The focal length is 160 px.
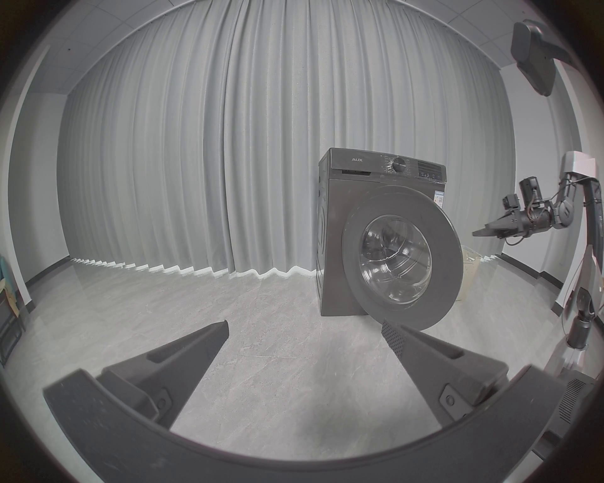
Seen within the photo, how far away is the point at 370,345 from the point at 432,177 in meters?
0.833

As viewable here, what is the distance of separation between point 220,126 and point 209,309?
1207mm

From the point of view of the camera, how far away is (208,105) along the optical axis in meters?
0.850

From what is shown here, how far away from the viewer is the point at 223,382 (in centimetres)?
48.4

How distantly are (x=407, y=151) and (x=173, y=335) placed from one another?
1.964 m

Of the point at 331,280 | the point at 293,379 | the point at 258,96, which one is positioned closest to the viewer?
the point at 293,379

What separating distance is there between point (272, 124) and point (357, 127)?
593 millimetres

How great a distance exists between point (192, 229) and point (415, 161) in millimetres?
1505

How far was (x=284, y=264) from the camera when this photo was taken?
1292 mm

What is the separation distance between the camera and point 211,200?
1098mm

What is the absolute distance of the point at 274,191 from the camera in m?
1.114

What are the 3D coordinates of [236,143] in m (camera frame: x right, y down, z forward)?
(-0.449, -0.675, 0.990)

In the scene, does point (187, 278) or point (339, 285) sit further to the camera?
point (187, 278)

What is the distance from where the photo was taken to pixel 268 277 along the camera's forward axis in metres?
1.266

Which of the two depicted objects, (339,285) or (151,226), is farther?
(151,226)

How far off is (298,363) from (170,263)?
1429 mm

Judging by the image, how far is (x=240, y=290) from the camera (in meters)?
1.097

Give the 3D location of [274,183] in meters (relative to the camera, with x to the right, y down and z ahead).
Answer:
(-0.184, -0.396, 1.093)

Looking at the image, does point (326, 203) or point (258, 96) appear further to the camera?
point (258, 96)

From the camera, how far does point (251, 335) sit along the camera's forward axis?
73.5cm

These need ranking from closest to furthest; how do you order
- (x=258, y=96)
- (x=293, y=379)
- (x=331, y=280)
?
(x=293, y=379)
(x=331, y=280)
(x=258, y=96)

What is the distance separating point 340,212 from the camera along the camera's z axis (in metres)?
0.661

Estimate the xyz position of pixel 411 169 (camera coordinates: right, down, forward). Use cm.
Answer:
(47.6, -31.0, 58.6)
